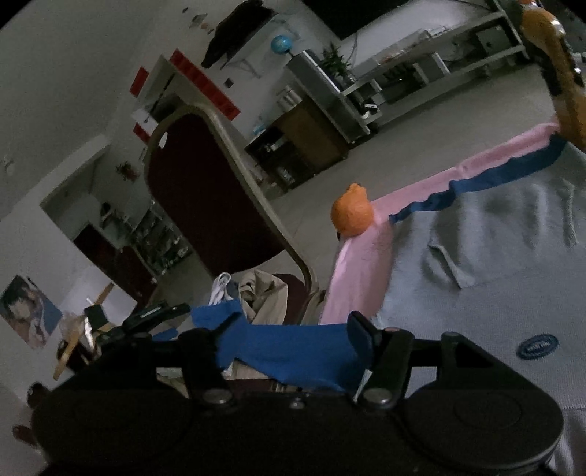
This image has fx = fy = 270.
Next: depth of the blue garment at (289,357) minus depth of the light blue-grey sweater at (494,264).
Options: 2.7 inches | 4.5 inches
4.5 inches
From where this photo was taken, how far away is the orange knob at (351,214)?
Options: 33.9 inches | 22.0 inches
22.0 inches
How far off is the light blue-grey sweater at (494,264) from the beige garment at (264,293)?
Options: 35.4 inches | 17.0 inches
17.0 inches
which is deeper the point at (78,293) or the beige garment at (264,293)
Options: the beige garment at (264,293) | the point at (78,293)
the point at (78,293)
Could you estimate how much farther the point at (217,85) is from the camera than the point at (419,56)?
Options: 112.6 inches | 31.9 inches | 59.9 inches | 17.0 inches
31.9 inches
